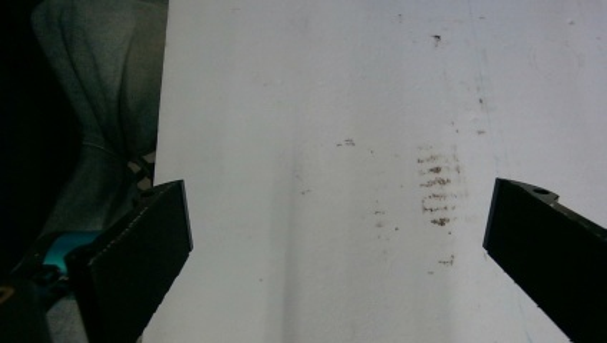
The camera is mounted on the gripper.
In the comparison between the spot at pixel (506,202) and the spot at pixel (55,222), the closer to the camera is the spot at pixel (506,202).
For the spot at pixel (275,172) versus the spot at pixel (142,306), closer to the camera is the spot at pixel (142,306).
From the viewpoint of this photo, the spot at pixel (360,107) is 11 inches away.
The spot at pixel (226,275) has a depth from the camera of 9 inches.
Measured point to point, the spot at pixel (226,275) and the spot at pixel (360,107) are 7 inches apart.
The range from the camera to the spot at pixel (401,296) is 10 inches.
The distance separating the spot at pixel (275,172) and the spot at pixel (506,202) is roughly 7 inches.
